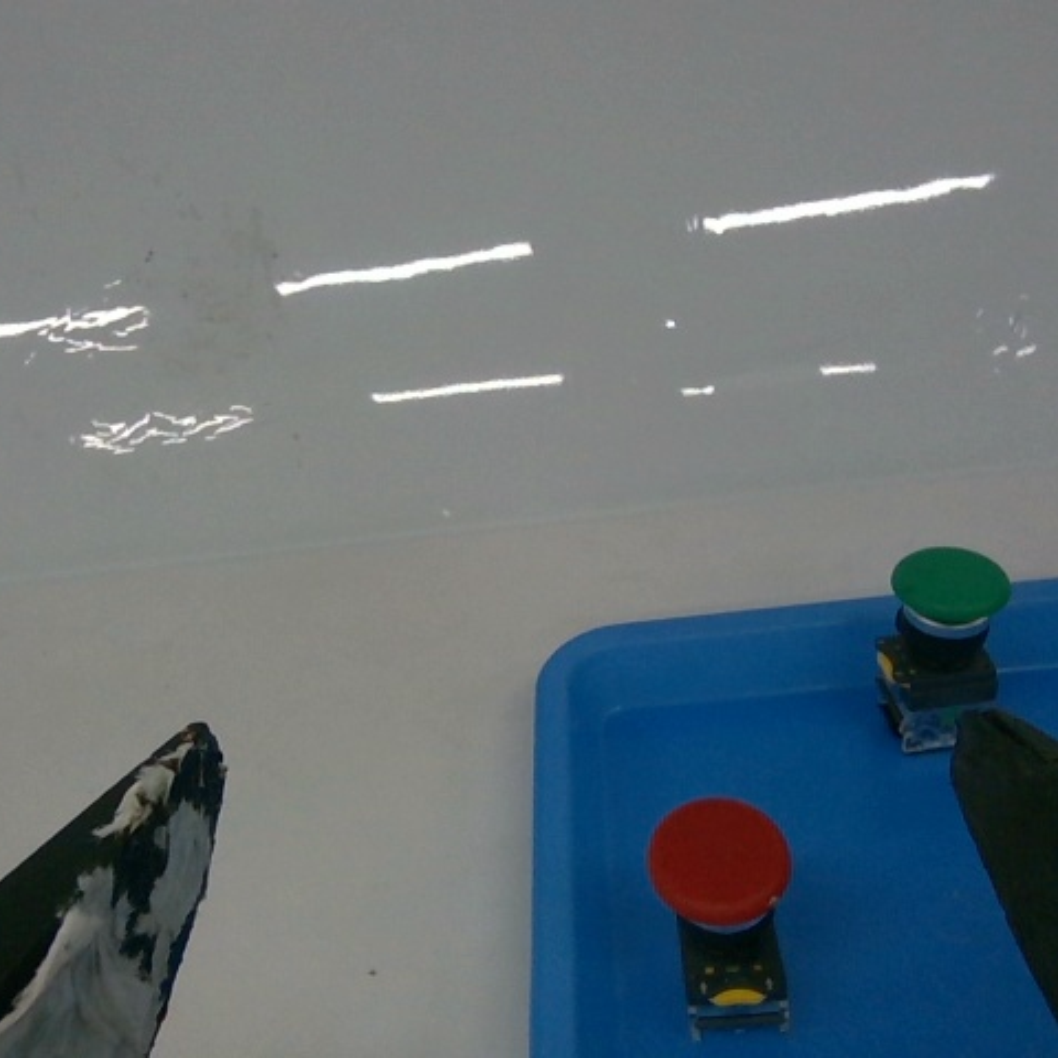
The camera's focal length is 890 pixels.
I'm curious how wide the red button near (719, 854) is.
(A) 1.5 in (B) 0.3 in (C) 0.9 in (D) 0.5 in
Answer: A
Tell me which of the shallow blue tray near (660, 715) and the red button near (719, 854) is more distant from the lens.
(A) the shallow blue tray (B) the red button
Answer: A
